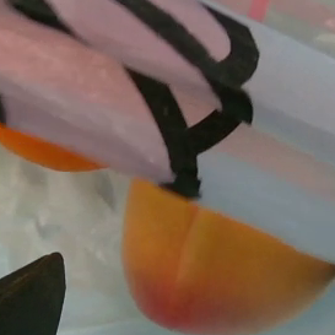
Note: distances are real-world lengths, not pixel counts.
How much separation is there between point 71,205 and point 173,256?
0.087 metres

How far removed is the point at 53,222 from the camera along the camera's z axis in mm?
203

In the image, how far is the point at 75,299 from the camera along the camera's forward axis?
20.5cm

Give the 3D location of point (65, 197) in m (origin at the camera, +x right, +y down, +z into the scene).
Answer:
(-0.042, 0.012, 0.203)

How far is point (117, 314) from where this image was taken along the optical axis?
20.5 cm

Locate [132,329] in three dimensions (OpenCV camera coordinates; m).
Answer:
(-0.015, 0.070, 0.205)

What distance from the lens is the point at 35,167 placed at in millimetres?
203

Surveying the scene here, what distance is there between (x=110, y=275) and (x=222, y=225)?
0.316 ft

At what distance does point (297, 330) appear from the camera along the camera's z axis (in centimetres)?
19.9

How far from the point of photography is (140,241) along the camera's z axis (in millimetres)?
134

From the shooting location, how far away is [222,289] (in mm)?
124

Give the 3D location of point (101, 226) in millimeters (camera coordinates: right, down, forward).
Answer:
(-27, 25, 203)

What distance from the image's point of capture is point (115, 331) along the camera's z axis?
206 millimetres

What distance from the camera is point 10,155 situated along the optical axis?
203mm
